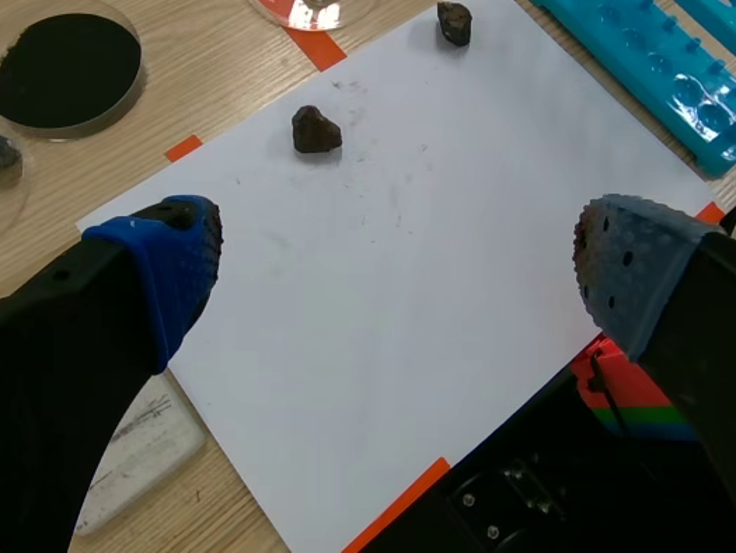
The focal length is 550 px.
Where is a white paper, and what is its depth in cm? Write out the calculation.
Pixel: (391, 232)
Endpoints: (310, 82), (523, 403)
Apparent size = √((523 − 310)² + (403 − 82)²) = 385 px
True size ≈ 21.1 cm
Distance from the camera = focal length × true size / apparent size = 550 × 21.1 / 385 = 30.1 cm
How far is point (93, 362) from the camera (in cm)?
8.5
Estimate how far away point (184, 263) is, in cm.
10.7
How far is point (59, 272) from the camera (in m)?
0.09
